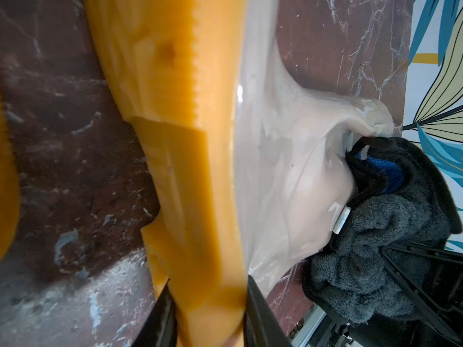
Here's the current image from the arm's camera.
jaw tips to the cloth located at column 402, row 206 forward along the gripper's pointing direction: 0.077 metres
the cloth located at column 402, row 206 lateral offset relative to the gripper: right by 0.170 metres
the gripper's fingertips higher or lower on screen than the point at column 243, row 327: higher
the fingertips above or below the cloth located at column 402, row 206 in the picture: below
